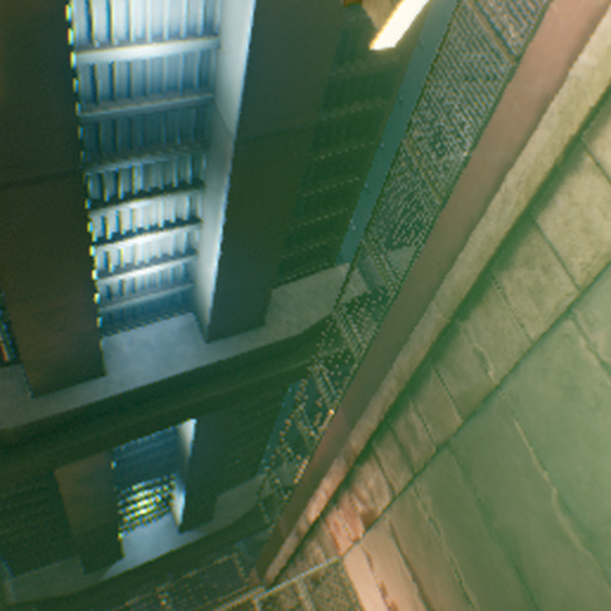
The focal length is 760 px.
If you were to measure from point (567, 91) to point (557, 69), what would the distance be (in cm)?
66

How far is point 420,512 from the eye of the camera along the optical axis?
42.8 feet

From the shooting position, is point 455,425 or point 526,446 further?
point 455,425

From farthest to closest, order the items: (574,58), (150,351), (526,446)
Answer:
(150,351), (526,446), (574,58)

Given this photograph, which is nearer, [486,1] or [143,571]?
[486,1]

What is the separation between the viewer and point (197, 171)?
69.8ft

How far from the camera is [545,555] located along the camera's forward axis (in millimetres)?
9658

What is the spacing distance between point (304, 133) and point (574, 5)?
12.5 m

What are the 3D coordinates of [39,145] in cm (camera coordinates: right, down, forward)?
(-509, -320, 1591)

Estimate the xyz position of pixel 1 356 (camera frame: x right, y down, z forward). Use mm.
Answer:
(-9174, 1503, 25678)

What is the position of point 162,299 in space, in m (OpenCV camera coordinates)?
(-4.57, -0.26, 26.67)

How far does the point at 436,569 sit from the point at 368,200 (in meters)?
19.0

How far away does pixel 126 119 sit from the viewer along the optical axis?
18526mm

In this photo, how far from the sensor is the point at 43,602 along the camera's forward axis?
47865 mm

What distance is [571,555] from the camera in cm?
908

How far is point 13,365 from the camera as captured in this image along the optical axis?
25648 millimetres

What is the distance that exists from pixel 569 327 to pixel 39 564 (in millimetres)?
45909

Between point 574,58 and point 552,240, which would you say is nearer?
point 574,58

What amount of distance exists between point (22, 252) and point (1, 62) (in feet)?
19.1

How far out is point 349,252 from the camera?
3308 centimetres

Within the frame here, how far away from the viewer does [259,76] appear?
16461 millimetres

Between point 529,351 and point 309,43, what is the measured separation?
9.99 meters

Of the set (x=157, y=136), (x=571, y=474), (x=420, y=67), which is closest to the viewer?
(x=571, y=474)
